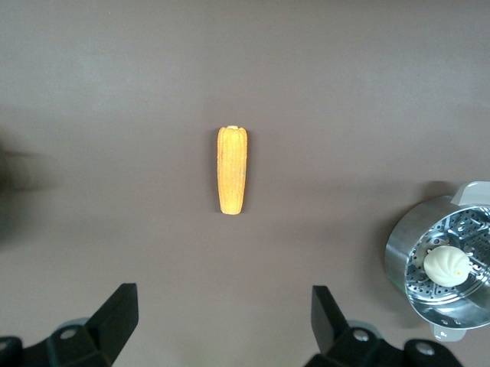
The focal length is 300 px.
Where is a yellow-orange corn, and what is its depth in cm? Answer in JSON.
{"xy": [232, 170], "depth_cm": 50.3}
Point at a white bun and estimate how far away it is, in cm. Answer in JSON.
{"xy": [449, 264], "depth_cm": 55.1}
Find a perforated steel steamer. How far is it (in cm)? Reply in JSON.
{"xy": [406, 252], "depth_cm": 51.6}
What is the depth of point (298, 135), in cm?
53.7
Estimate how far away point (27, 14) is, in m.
0.48
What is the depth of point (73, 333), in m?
0.11
